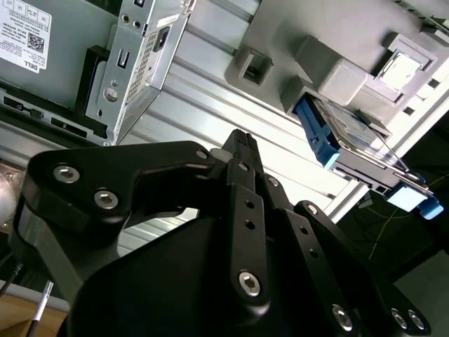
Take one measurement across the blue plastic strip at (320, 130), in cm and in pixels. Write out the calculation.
Actual span ≈ 2.2 cm
Opposite edges: (307, 137), (328, 127)
Span in pixels = √((328 − 307)² + (137 − 127)²) = 23 px
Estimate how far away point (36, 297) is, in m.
0.926
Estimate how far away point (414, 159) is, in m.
1.277
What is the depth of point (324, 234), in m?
0.109
